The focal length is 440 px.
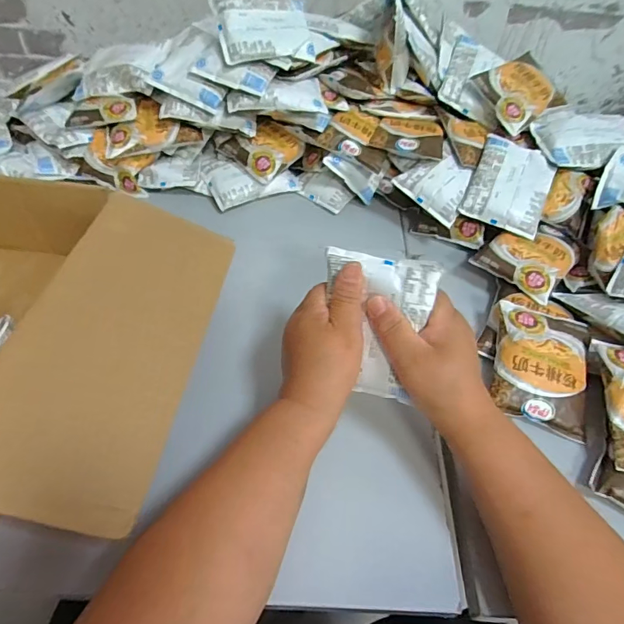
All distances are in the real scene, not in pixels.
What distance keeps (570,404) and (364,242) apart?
31.1cm

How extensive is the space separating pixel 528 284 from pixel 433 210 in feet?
0.486

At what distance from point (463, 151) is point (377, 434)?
395mm

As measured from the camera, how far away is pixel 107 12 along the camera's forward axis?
0.727 meters

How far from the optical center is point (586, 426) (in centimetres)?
42.9

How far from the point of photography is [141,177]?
62.9 cm

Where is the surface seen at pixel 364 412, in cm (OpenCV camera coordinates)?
(5.0, 9.5, 41.7)

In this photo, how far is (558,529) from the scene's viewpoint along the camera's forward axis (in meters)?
0.296

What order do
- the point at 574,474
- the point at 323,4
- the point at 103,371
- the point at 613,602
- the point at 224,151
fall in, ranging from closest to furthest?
the point at 613,602
the point at 103,371
the point at 574,474
the point at 224,151
the point at 323,4

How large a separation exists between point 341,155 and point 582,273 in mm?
338

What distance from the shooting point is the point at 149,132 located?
0.584m

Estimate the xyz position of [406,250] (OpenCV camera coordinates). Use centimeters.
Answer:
(12.7, -8.3, 59.2)

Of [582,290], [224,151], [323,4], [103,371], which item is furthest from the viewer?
[323,4]

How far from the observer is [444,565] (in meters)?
0.348

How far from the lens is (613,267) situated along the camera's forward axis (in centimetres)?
50.3

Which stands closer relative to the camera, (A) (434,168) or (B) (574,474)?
(B) (574,474)

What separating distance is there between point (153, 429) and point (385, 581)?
218 mm

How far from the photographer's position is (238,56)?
0.538 metres

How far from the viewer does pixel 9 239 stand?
51.0 cm

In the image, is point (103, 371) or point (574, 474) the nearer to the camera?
point (103, 371)

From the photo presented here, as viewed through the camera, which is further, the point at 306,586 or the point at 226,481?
the point at 306,586

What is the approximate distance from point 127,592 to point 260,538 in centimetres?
8.2

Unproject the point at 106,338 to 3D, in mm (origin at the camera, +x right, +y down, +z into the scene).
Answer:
(-164, 21, 351)
